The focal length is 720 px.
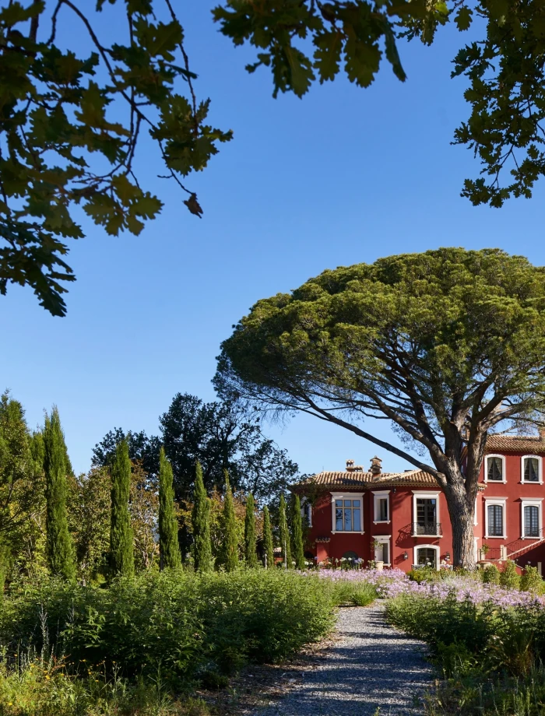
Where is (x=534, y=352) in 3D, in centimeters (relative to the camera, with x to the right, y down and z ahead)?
(633, -14, 1747)

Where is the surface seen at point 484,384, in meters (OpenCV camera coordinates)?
(5.48, 0.67, 18.67)

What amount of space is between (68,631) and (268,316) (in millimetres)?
14965

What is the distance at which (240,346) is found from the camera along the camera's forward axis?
2148 cm

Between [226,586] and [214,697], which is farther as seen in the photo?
[226,586]

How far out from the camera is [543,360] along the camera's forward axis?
1789cm

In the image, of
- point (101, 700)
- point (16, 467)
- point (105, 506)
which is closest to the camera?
point (101, 700)

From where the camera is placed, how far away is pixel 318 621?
32.7ft

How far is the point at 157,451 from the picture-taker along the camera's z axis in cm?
3189

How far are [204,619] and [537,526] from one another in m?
24.5

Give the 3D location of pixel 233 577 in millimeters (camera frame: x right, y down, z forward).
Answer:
(-591, 3295, 10875)

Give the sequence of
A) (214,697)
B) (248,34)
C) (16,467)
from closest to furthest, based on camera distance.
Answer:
1. (248,34)
2. (214,697)
3. (16,467)

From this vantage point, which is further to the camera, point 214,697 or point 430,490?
point 430,490

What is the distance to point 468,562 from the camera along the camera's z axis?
65.2 feet

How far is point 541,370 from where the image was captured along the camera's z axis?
18.4m

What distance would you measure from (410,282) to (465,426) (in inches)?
189

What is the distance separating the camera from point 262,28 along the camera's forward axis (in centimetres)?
151

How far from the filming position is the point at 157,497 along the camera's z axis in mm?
21062

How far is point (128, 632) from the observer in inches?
270

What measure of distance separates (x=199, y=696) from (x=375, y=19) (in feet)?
21.4

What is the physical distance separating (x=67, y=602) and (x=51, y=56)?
23.8 feet

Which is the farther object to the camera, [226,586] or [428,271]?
[428,271]

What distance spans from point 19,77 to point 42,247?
526mm
